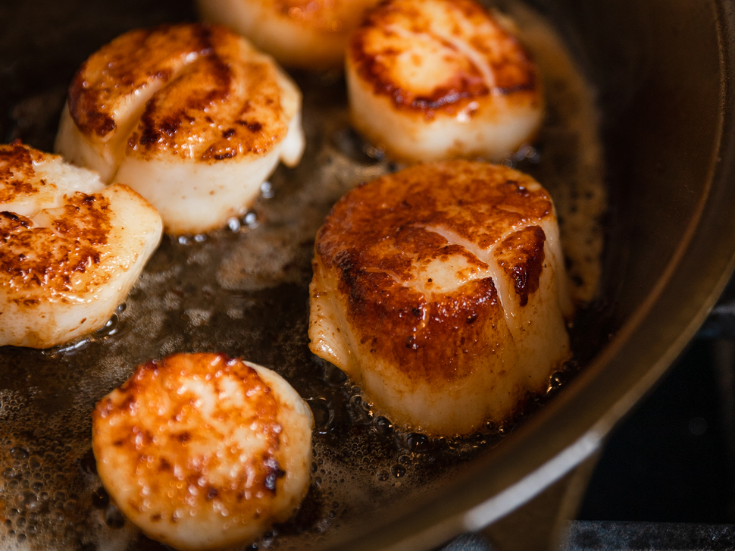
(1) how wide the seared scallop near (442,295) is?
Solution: 41 millimeters
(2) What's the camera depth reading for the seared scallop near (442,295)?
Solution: 219 millimeters
